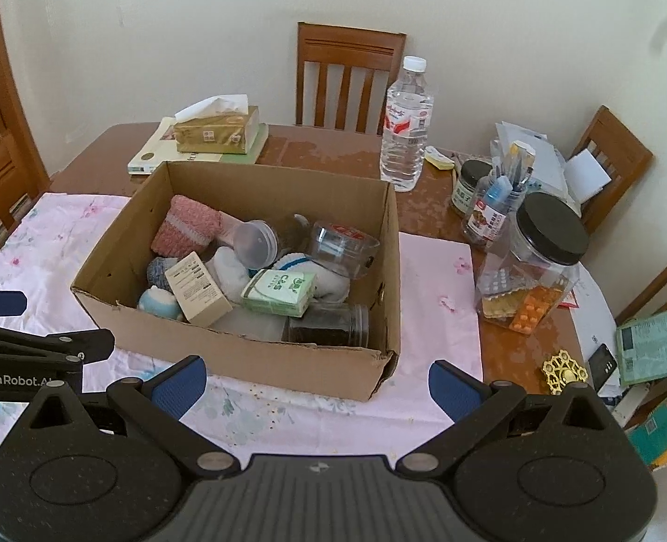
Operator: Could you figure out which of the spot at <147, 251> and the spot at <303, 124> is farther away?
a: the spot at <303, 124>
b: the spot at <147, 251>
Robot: a
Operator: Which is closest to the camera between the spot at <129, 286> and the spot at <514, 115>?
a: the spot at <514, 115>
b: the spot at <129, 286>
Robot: b
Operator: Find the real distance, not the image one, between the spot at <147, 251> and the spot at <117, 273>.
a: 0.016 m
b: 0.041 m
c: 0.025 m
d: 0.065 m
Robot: d
